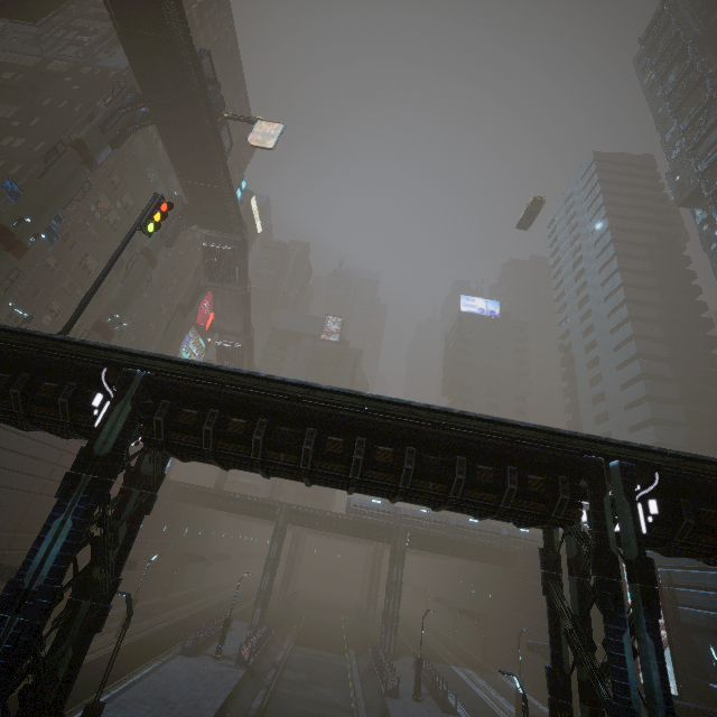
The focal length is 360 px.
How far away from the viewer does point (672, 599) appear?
21.0 m

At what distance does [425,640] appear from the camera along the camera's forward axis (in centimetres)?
4859

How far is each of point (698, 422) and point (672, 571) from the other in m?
31.3

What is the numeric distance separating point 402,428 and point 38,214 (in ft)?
96.8

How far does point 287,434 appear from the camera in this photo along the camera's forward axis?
376 inches

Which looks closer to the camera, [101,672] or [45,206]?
[101,672]

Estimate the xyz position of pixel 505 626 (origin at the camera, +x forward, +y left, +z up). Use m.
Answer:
(39.31, -16.15, -29.42)

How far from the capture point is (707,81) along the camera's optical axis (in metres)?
40.2

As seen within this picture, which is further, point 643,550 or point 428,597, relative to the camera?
point 428,597

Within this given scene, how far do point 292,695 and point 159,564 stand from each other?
2320 cm

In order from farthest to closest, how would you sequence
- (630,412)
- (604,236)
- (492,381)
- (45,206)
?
(492,381)
(604,236)
(630,412)
(45,206)

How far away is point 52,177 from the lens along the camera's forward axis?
24453mm

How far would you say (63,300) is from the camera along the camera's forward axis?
3500cm

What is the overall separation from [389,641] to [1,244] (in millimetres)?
47567

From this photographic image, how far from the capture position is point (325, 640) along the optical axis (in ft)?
141

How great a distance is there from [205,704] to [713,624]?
89.3 feet

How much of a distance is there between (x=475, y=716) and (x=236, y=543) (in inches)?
2318

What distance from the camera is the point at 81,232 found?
35594mm

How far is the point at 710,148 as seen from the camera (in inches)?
1646

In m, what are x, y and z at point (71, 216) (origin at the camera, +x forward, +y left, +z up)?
(34.12, 27.35, 13.49)

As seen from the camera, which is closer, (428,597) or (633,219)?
(633,219)

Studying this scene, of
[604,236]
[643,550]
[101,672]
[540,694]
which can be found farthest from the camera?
[604,236]

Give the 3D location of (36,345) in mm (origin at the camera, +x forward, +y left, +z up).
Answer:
(10383, 9328, 373)
